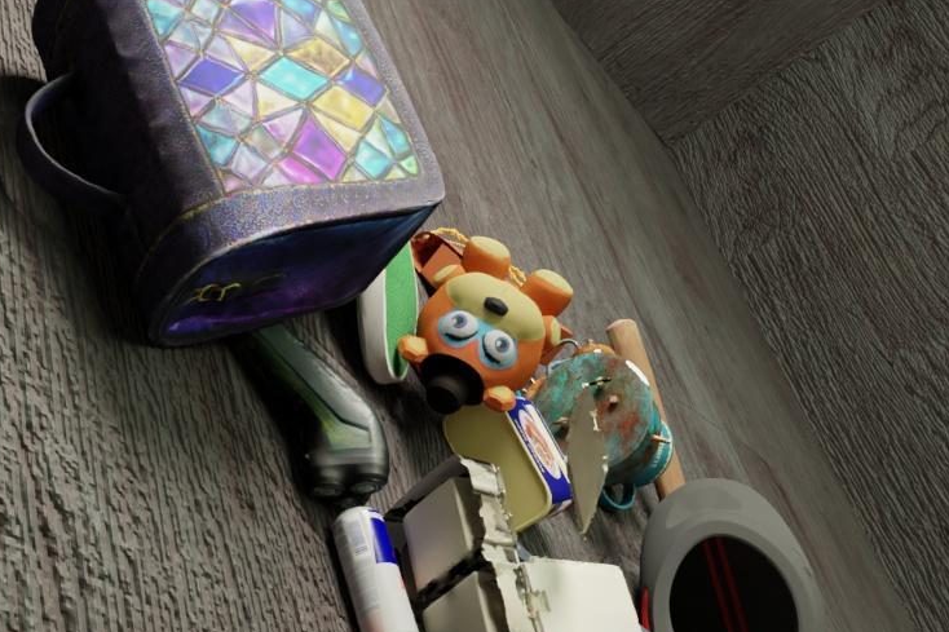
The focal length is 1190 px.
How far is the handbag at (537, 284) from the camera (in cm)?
117.6
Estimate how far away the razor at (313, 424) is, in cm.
74.8
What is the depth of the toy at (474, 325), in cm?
93.5
